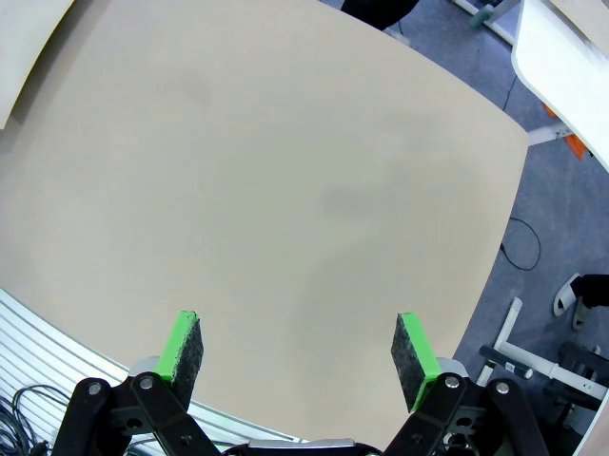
1. distance from camera to point <303, 283>? No need to be exact. Use a full sentence.
Point <303, 283> appears at a camera distance of 17 inches.
2. Estimate depth: point <225, 358>. No need to be exact. Use a full sentence.
Along the camera's viewing axis, point <225, 358> is 17 inches out.
3. Now find how far point <199, 69> is from point <225, 358>. No need to be exact. Use a full sentence.
As the crow flies, point <225, 358> to point <199, 69> is 15 inches.
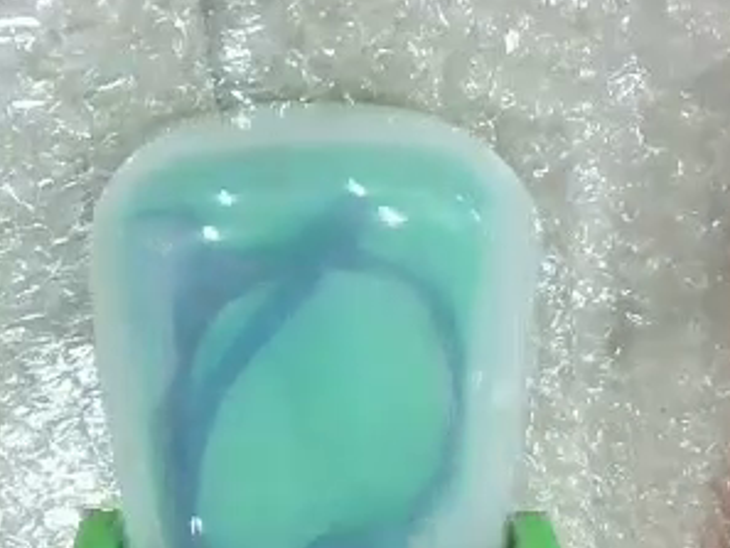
4. distance from camera to point <276, 74>? No need to be exact. Use a full sentence.
Point <276, 74> appears at a camera distance of 5 inches.
5. Estimate depth: point <492, 291>. No need to be exact. Use a full sentence.
Along the camera's viewing axis, point <492, 291> is 5 inches out.
6. Now find how far point <581, 227> is from point <178, 477>. No need to be exact. Use a full sentence.
As the crow flies, point <178, 477> to point <581, 227> is 3 inches.
